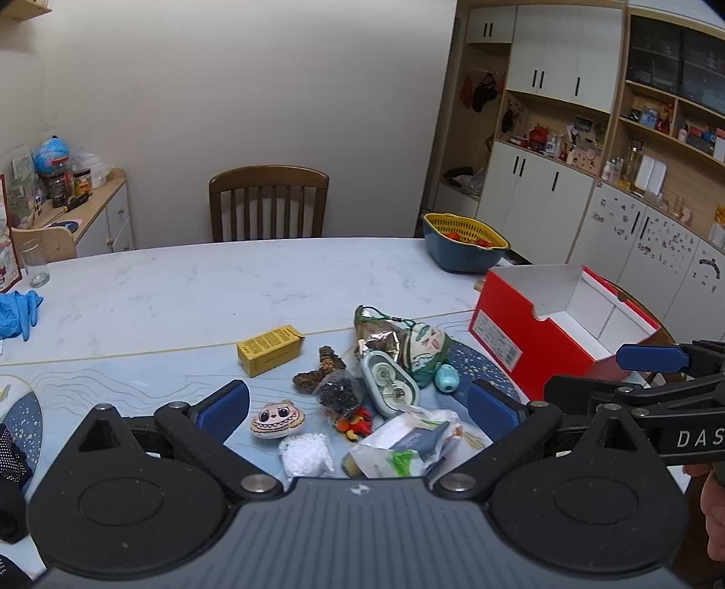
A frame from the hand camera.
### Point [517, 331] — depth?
42.2 cm

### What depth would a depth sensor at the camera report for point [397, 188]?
150.8 cm

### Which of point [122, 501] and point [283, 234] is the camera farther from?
Point [283, 234]

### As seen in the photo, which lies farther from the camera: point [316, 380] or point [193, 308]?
Point [193, 308]

